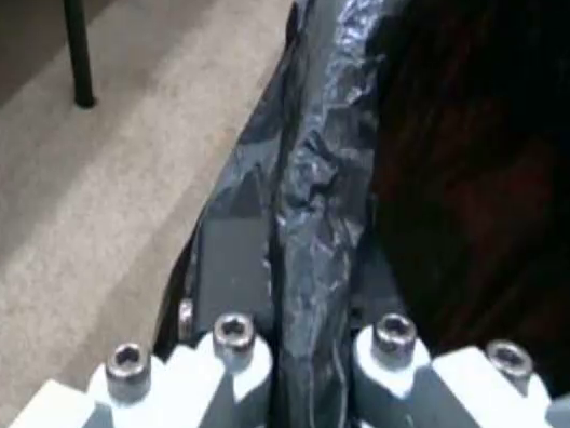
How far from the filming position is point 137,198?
616 millimetres

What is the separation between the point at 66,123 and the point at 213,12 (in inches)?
12.64

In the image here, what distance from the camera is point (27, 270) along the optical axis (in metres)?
0.53

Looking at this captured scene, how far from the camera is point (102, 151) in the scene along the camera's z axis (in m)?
0.66

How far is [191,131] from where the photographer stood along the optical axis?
0.70m

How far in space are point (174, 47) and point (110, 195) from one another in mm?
273

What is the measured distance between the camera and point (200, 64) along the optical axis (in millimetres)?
800

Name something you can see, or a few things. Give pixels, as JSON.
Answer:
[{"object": "bin", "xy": [534, 90]}]

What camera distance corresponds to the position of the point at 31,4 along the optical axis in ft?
2.74

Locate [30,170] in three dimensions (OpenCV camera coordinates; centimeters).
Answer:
(-31.1, -4.0, 61.7)

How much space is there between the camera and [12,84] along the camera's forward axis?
2.329 feet

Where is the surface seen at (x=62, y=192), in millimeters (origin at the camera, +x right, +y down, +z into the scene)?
(-264, -19, 603)

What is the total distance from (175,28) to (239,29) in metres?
0.10

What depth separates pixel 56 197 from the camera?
0.60 metres
